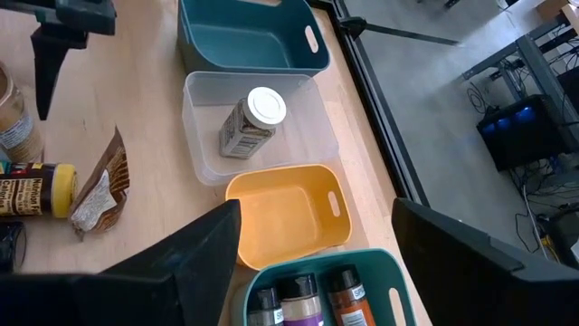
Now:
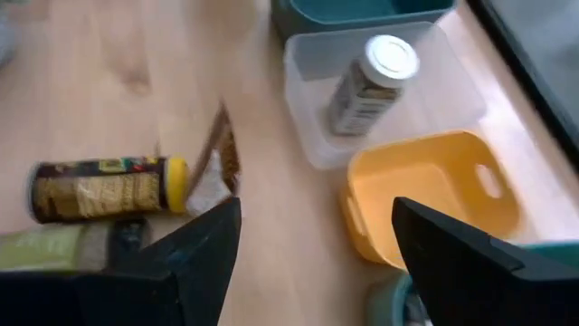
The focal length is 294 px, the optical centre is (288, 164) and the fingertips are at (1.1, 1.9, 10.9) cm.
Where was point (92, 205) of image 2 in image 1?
out of view
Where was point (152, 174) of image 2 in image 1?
[36, 179]
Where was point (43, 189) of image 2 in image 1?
out of view
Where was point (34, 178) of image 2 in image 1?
out of view
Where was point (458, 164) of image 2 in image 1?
[316, 189]
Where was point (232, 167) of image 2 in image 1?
[122, 183]
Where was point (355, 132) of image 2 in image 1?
[239, 156]
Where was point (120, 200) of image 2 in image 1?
out of view
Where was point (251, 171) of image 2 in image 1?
[141, 183]
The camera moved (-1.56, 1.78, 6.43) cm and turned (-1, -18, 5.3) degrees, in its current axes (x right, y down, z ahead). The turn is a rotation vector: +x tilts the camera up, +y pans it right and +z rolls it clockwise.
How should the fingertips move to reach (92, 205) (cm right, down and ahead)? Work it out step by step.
Same point in image 1: out of view, so can't triangulate
Depth ≈ 21.9 cm
Right of the camera = (x - centre x) * depth / focal length = (92 - 288) * 21.9 / 294 = -14.6 cm
Down from the camera = (y - centre y) * depth / focal length = (205 - 164) * 21.9 / 294 = 3.1 cm
From the fingertips = (right, down, depth) - fingertips = (-14.6, 3.1, 21.9) - (1.1, 1.9, 10.9) = (-15.7, 1.2, 11.0) cm
Between the fingers? no
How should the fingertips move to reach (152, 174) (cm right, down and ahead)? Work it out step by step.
Same point in image 1: (36, 179)
Lens distortion: small, but there's too little parallax to triangulate reliably
Depth ≈ 23.1 cm
Right of the camera = (x - centre x) * depth / focal length = (152 - 288) * 23.1 / 294 = -10.7 cm
Down from the camera = (y - centre y) * depth / focal length = (174 - 164) * 23.1 / 294 = 0.8 cm
From the fingertips = (right, down, depth) - fingertips = (-10.7, 0.8, 23.1) - (1.1, 1.9, 10.9) = (-11.8, -1.1, 12.2) cm
Between the fingers? no
